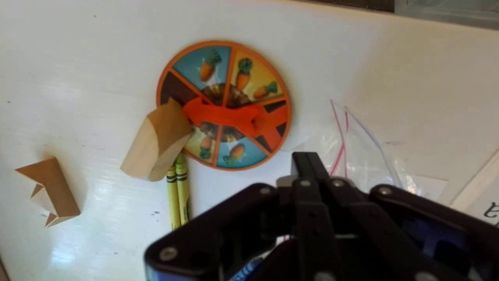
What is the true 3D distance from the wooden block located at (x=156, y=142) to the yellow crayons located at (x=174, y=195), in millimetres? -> About 64 millimetres.
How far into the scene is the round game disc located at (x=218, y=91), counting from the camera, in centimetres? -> I'd say 19.4 centimetres.
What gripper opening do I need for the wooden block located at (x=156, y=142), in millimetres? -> 34 millimetres or so.
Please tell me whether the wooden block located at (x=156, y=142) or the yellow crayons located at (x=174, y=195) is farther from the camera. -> The yellow crayons is further away.
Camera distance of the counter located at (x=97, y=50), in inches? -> That's 7.7 inches.
